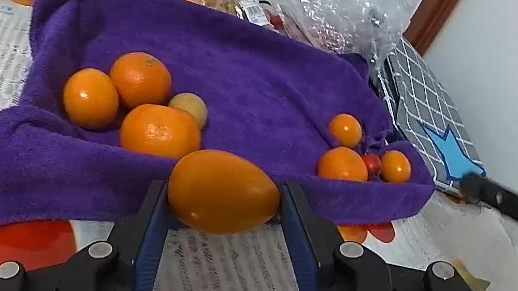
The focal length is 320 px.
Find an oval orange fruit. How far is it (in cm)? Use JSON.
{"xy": [217, 191], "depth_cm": 10.7}
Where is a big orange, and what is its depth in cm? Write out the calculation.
Location: (150, 128)
Edges: (121, 123), (200, 138)
Span in pixels = √((200 − 121)² + (138 − 123)²) = 80 px
Physical span ≈ 4.2 cm
Depth = focal length × physical span / span in pixels = 320 × 4.2 / 80 = 16.8 cm
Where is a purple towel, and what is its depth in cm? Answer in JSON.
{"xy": [271, 91], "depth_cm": 31.0}
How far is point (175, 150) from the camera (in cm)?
15.5
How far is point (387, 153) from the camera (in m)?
0.279
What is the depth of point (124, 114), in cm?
19.6
